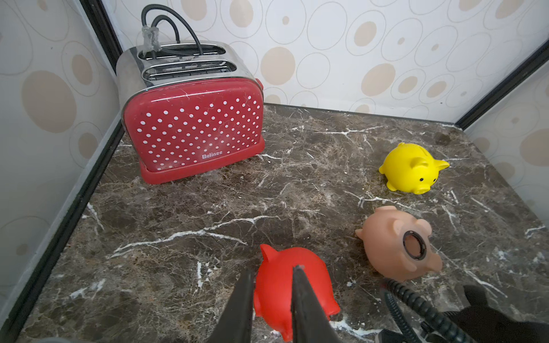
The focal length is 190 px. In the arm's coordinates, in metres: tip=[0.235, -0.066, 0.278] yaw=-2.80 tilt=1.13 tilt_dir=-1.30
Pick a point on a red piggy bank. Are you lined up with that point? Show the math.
Red piggy bank: pixel (273, 280)
Spot straight below the gripper: (246, 313)
Gap right in the image ≈ 0.029 m
Gap up in the image ≈ 0.031 m
Image right, in the arm's axes = (cos(yaw), sin(yaw)) = (cos(-2.80), sin(-2.80)) = (-0.942, -0.335)
Image up, in the arm's axes = (-sin(yaw), cos(yaw)) = (0.335, -0.942)
Move = gap right × image right + gap up × image up = 0.029 × (-0.942, -0.335) + 0.031 × (0.335, -0.942) = (-0.017, -0.039) m
New position = tip + move = (0.235, -0.066) + (-0.017, -0.039) = (0.218, -0.105) m
Distance to move = √((-0.017)² + (-0.039)²) = 0.043 m
Lined up (within 0.02 m)? 0.043 ≥ 0.02, so no
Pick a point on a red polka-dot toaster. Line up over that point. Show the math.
Red polka-dot toaster: pixel (191, 100)
Spot straight below the gripper: (246, 313)
Gap right in the image ≈ -0.117 m
Gap up in the image ≈ 0.254 m
Image right, in the arm's axes = (cos(yaw), sin(yaw)) = (cos(-2.80), sin(-2.80)) = (-0.942, -0.335)
Image up, in the arm's axes = (-sin(yaw), cos(yaw)) = (0.335, -0.942)
Move = gap right × image right + gap up × image up = -0.117 × (-0.942, -0.335) + 0.254 × (0.335, -0.942) = (0.195, -0.200) m
New position = tip + move = (0.235, -0.066) + (0.195, -0.200) = (0.430, -0.266) m
Distance to move = √(0.195² + (-0.200)²) = 0.279 m
Lined up already (within 0.02 m)? 0.279 ≥ 0.02, so no
